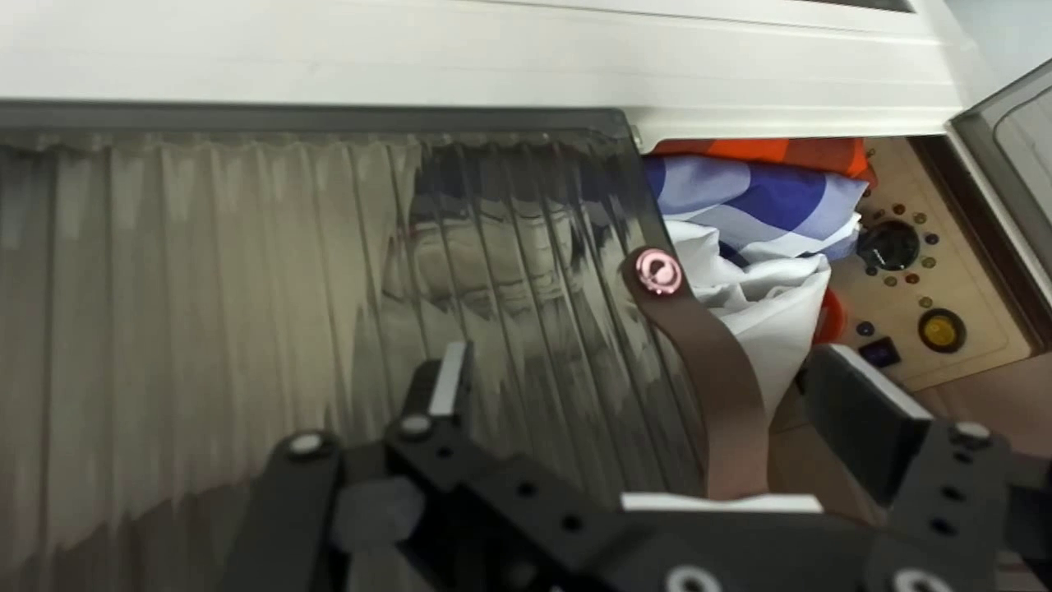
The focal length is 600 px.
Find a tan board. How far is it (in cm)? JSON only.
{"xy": [986, 283], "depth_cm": 28.2}
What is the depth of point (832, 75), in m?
0.26
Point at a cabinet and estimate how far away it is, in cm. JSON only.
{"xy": [369, 53], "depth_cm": 18.4}
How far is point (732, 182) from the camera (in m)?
0.28
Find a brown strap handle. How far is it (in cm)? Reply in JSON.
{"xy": [731, 394], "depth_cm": 16.9}
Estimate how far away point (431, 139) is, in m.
0.18
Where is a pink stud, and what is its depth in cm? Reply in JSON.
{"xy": [659, 271], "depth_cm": 17.9}
